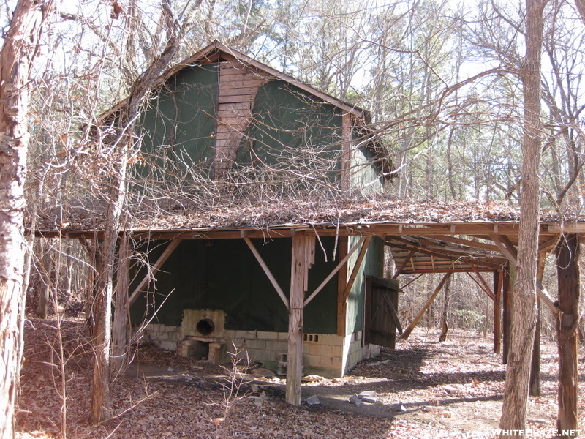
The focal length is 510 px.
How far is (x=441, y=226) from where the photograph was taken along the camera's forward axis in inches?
319

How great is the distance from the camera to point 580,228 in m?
7.50

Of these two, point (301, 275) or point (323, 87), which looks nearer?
point (301, 275)

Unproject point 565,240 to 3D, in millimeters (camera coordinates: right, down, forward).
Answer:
(3905, 298, 7324)

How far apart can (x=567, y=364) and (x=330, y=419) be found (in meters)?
3.76

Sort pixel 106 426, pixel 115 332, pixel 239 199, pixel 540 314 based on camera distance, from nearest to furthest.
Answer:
pixel 106 426 → pixel 115 332 → pixel 239 199 → pixel 540 314

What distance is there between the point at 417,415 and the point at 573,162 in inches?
430

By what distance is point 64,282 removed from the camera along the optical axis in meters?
19.7

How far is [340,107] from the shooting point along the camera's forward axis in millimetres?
11453

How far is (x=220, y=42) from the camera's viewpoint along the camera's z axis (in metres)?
12.2

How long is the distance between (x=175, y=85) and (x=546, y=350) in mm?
14741

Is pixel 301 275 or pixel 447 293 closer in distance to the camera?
pixel 301 275

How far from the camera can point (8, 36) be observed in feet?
14.9

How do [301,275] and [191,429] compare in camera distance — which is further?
[301,275]

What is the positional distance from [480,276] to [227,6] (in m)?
12.6

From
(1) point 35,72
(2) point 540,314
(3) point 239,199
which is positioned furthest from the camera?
(2) point 540,314

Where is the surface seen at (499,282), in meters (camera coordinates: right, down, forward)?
(6.63, 2.01, 16.44)

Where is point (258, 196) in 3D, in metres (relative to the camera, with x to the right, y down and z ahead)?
(-0.73, -0.50, 11.05)

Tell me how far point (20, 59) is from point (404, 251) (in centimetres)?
1284

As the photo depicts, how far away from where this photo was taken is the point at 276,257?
11.6 metres

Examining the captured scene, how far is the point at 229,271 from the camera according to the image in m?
11.9

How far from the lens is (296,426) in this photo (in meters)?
7.84

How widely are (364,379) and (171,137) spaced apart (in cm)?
739
